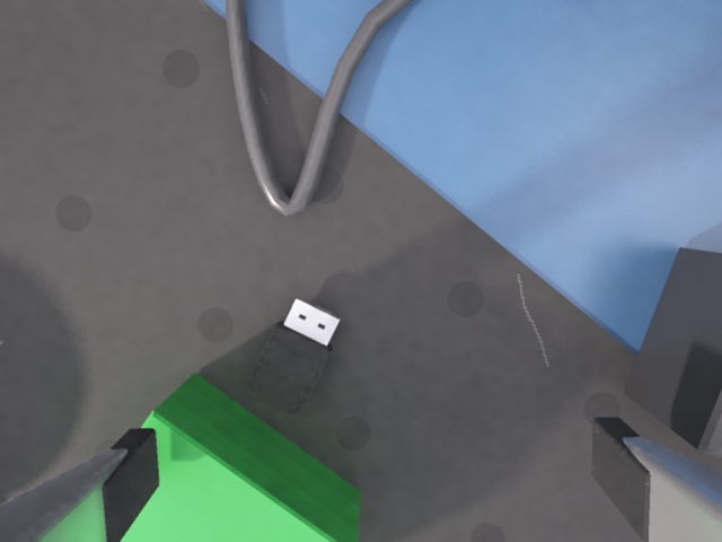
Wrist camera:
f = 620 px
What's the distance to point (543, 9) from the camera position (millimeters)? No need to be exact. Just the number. 178
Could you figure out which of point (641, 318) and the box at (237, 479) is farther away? point (641, 318)
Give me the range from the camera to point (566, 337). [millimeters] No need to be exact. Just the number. 187
